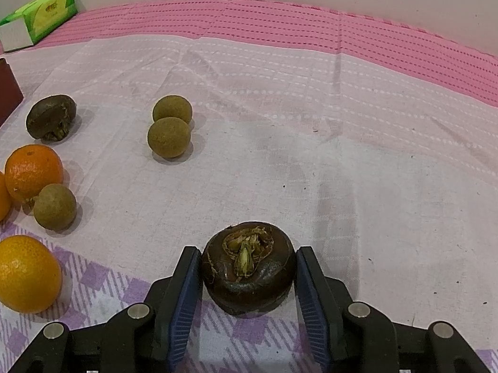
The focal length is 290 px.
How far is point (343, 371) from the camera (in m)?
0.065
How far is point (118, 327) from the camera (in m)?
0.069
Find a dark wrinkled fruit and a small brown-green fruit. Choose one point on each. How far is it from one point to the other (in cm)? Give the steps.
Dark wrinkled fruit: at (247, 269), depth ≈ 10.3 cm
Small brown-green fruit: at (168, 137), depth ≈ 15.7 cm
Gap across the image ≈ 7.2 cm
Depth gap = 15.7 - 10.3 = 5.4 cm
Straight-line distance = √(gap across the image² + depth gap²) = √(7.2² + 5.4²) = 9.0 cm
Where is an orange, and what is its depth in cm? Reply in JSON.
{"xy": [23, 273], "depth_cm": 9.1}
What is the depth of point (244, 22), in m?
0.305
